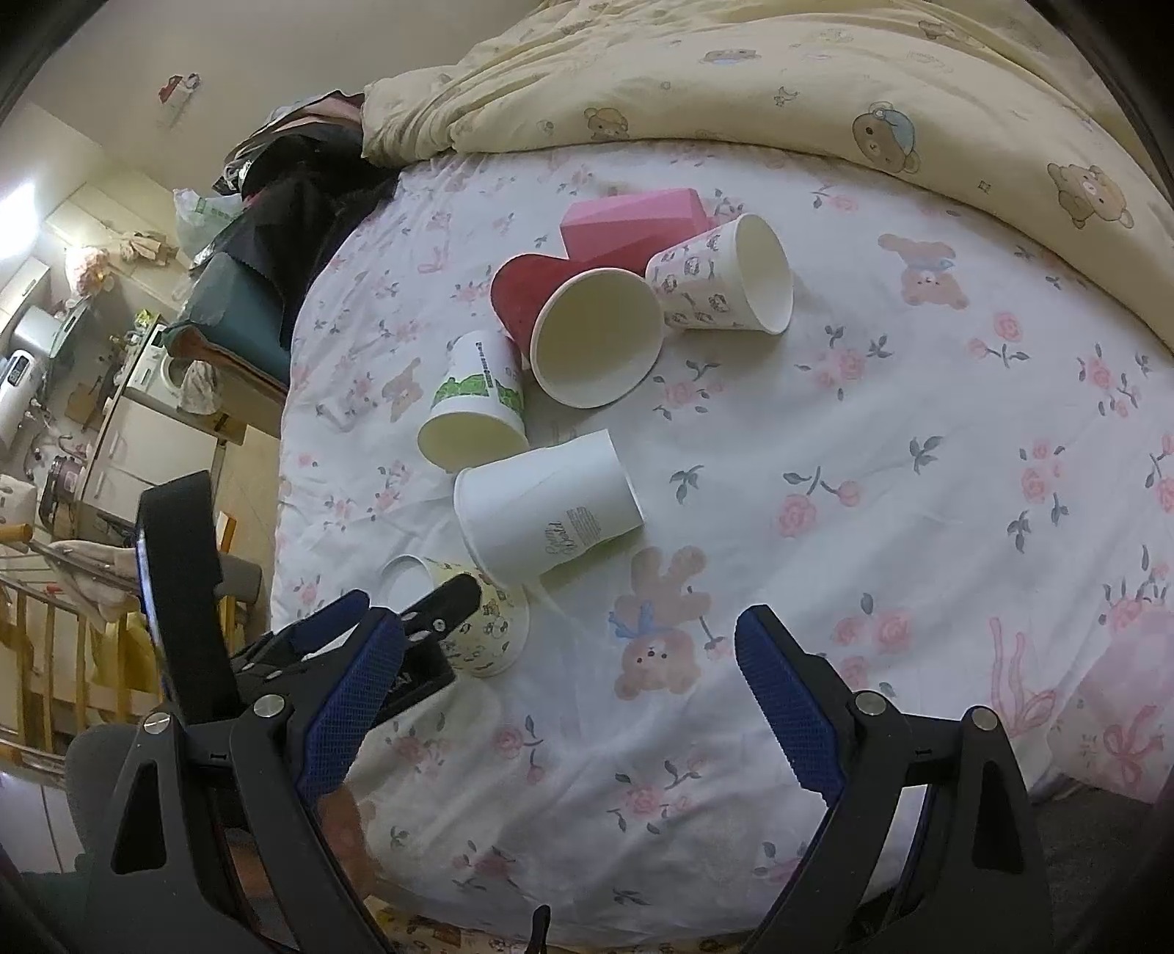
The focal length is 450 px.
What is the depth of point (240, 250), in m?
0.51
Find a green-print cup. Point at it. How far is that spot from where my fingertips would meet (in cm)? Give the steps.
Where the fingertips would meet: at (572, 612), depth ≈ 12.9 cm
Green-print cup: at (475, 425), depth ≈ 26.0 cm
Ahead = object depth − fingertip depth = 26.0 − 12.9 = 13.1 cm
Right of the fingertips ≈ -5.6 cm
Down from the fingertips ≈ -7.3 cm
Distance = √(ahead² + right² + down²) = √(13.1² + (-5.6)² + (-7.3)²) = 16.0 cm
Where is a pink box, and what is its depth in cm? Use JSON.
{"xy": [617, 230], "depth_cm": 26.9}
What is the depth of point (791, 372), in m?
0.22
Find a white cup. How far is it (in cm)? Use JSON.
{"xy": [727, 276], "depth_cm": 20.3}
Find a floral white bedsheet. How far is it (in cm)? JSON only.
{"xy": [935, 475], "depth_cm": 16.1}
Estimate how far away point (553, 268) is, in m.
0.25
